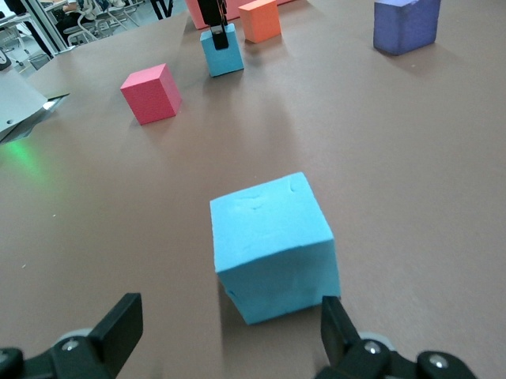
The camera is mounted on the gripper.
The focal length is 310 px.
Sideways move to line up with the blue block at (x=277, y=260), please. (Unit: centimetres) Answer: 2.2 centimetres to the right.
